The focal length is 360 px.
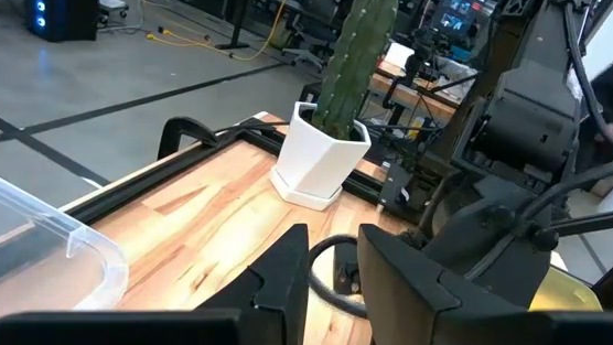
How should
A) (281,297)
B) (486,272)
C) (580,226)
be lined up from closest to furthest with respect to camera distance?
(281,297), (486,272), (580,226)

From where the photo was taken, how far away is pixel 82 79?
2.618 meters

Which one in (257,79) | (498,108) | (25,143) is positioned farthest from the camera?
(257,79)

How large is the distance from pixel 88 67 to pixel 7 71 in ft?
1.824

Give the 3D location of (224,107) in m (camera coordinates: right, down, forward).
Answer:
(-0.701, -0.553, 3.053)

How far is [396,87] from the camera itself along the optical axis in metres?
1.817

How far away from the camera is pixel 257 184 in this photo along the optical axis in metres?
0.612

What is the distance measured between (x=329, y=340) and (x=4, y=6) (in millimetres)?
4292

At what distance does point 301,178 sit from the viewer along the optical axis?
0.579 meters

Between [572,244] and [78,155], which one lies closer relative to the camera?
[78,155]

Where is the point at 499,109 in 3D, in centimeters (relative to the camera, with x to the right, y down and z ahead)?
(14.0, -4.6, 25.9)

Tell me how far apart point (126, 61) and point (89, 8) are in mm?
550

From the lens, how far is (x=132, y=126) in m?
2.317

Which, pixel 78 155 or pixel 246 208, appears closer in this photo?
pixel 246 208

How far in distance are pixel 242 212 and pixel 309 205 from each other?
4.76 inches

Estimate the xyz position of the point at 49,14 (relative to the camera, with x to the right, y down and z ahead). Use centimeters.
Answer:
(-209.3, -128.1, 288.8)

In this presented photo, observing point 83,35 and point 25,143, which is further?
point 83,35

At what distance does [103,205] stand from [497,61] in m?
0.524

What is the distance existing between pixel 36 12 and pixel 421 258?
382.9 cm

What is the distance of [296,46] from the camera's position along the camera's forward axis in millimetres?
5010

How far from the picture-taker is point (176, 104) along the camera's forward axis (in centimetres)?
280.9

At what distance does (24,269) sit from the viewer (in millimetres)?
340

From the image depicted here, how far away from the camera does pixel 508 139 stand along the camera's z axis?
25.4 cm
